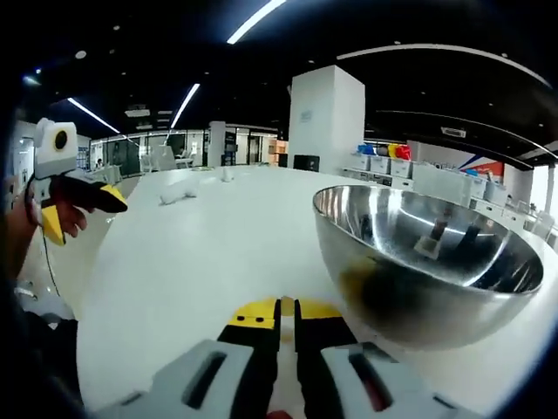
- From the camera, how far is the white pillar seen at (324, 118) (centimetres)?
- 271.7 centimeters
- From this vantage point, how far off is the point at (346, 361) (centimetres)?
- 4.6 centimeters
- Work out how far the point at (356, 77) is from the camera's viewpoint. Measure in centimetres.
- 287.8 centimeters
